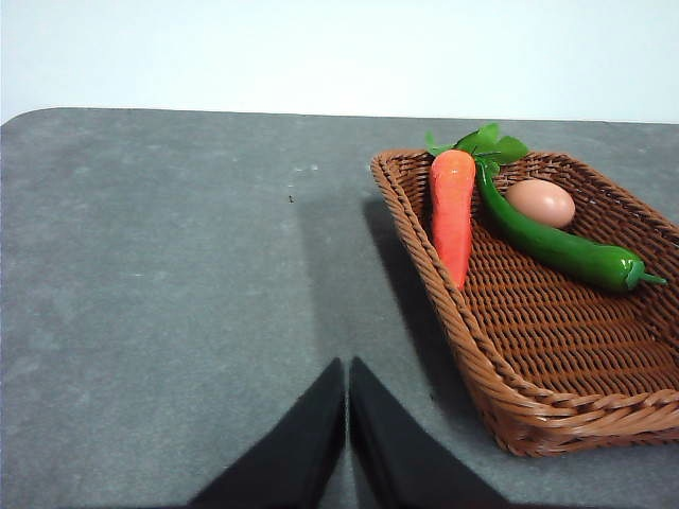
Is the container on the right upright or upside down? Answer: Upright
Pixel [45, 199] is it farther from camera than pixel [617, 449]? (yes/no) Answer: yes
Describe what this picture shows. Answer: A brown wicker basket holding a carrot, a green pepper and an egg sits on the right of a grey surface, with dark gripper tips at the bottom.
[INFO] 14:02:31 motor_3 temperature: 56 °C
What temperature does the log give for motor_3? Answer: The log gives 56 °C for motor_3.
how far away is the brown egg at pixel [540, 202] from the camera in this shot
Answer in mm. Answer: 407
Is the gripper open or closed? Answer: The gripper looks closed, or very nearly so.
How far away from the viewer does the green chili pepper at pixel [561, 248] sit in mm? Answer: 360
